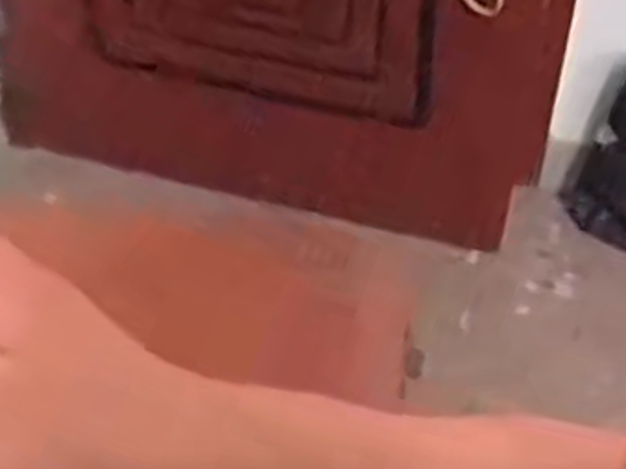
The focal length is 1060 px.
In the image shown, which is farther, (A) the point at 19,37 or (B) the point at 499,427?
(A) the point at 19,37

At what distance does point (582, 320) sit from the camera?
1.48 m

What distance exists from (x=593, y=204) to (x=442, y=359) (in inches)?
13.29

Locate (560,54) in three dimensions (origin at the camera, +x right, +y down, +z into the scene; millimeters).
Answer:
(364, -262, 1583)

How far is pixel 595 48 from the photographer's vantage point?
5.155 ft

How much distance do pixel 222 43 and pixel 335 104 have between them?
18.9 centimetres

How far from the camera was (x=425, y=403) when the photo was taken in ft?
4.57

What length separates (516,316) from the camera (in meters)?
1.48

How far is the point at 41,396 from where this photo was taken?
0.31m

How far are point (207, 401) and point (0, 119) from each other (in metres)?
1.43

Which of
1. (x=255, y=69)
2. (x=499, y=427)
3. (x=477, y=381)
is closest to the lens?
(x=499, y=427)

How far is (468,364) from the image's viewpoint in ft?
4.63

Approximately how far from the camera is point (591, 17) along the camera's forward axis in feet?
4.94

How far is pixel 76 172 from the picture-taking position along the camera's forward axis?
1.64 metres

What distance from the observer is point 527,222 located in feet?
5.31

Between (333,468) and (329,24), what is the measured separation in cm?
115.4

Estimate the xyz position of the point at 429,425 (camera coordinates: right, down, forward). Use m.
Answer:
(0.043, 0.071, 0.386)

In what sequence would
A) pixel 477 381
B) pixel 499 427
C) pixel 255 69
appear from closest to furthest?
1. pixel 499 427
2. pixel 477 381
3. pixel 255 69

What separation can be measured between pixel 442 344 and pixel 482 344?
0.06 meters

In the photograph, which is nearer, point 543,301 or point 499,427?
point 499,427

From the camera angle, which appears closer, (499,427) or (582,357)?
(499,427)

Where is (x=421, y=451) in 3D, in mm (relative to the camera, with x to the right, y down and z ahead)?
(39, 77, 372)

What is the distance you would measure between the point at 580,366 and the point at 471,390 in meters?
0.16
